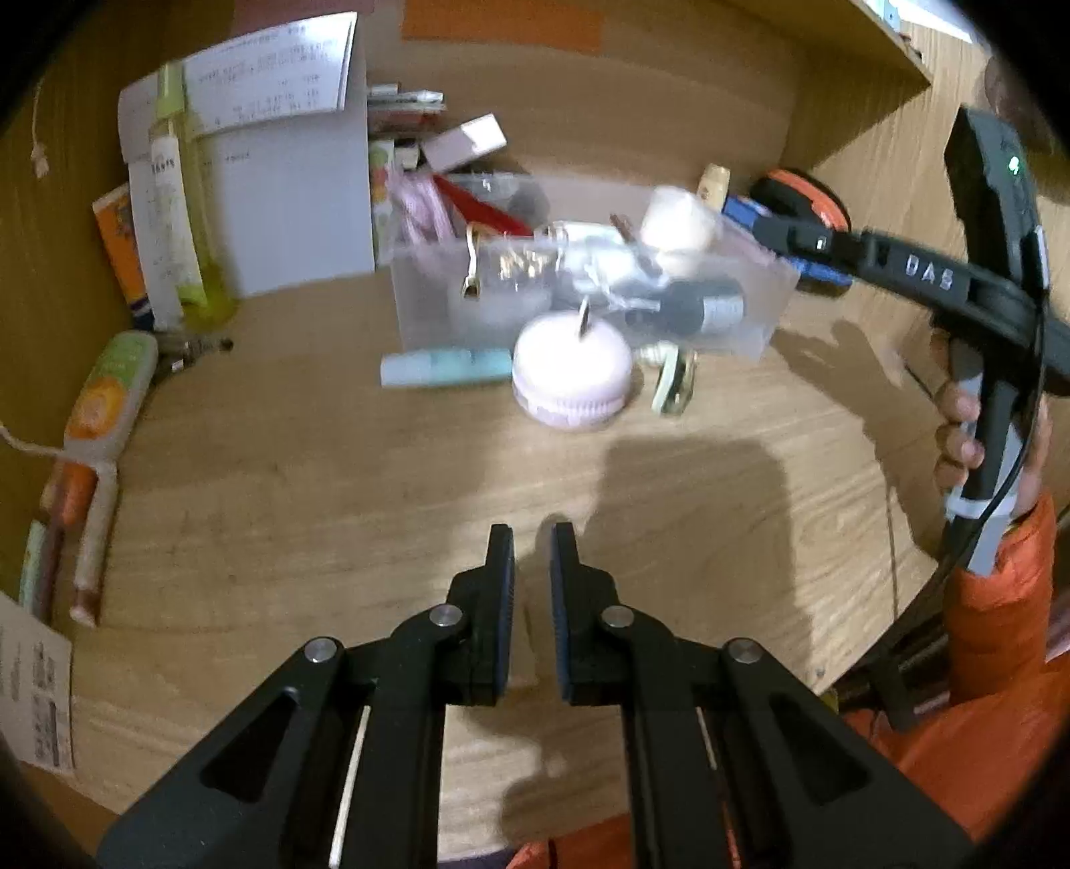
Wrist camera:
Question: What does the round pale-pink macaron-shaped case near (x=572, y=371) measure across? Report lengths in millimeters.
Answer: approx. 61 mm

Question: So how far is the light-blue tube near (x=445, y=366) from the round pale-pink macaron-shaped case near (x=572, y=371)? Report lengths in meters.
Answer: approx. 0.07 m

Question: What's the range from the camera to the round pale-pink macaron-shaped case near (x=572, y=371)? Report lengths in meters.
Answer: approx. 0.18 m

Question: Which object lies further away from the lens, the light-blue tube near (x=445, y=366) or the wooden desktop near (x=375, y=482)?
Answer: the light-blue tube

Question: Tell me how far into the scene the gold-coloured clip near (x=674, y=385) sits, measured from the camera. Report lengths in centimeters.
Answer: approx. 21 cm

